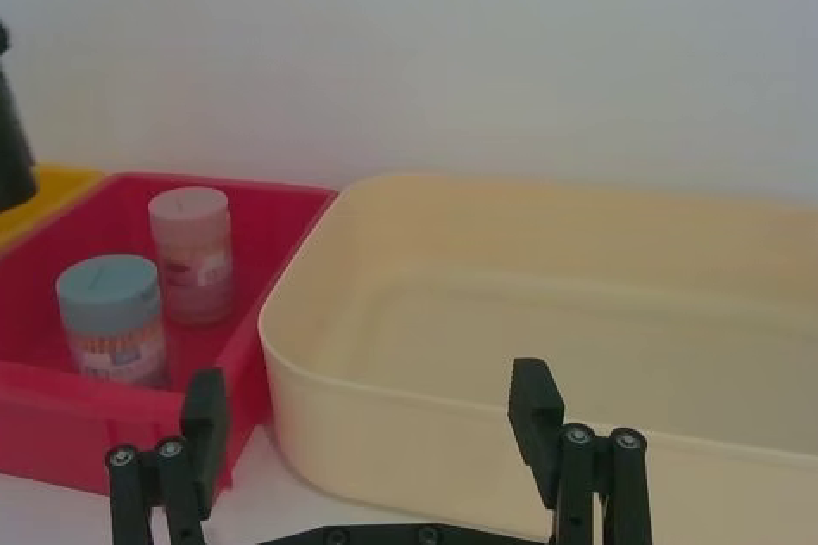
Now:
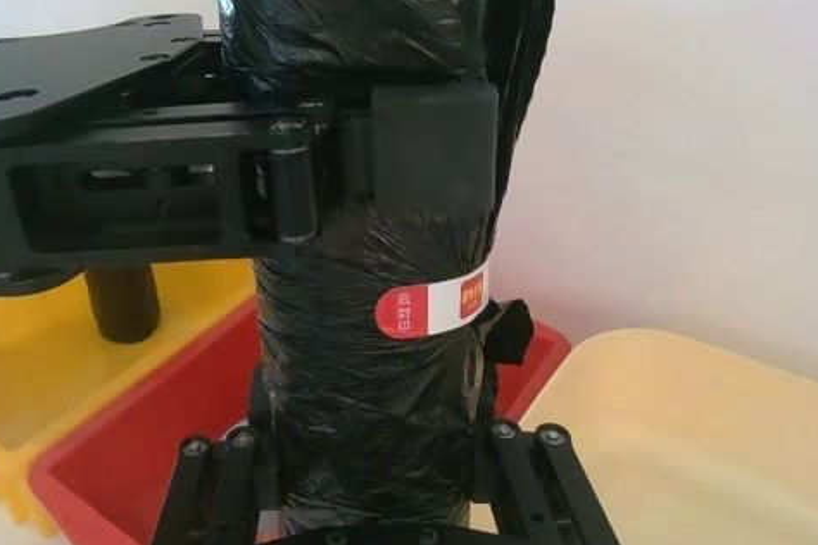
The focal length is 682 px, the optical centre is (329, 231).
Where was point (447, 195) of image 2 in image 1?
moved
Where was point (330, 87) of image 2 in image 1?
moved
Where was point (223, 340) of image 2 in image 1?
[40, 239]
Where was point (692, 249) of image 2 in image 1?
[410, 113]
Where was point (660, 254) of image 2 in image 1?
[389, 124]
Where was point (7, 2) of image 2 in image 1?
out of view
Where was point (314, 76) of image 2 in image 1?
moved
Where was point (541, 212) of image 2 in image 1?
[297, 114]
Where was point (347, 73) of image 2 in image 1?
moved
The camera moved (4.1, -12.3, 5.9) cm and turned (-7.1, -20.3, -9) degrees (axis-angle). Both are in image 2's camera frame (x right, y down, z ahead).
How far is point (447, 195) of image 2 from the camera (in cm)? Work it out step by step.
Same point in image 1: it moved, so can't triangulate
Depth ≈ 10.6 cm
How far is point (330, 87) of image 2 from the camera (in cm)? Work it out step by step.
Same point in image 1: it moved, so can't triangulate
Depth ≈ 10.5 cm
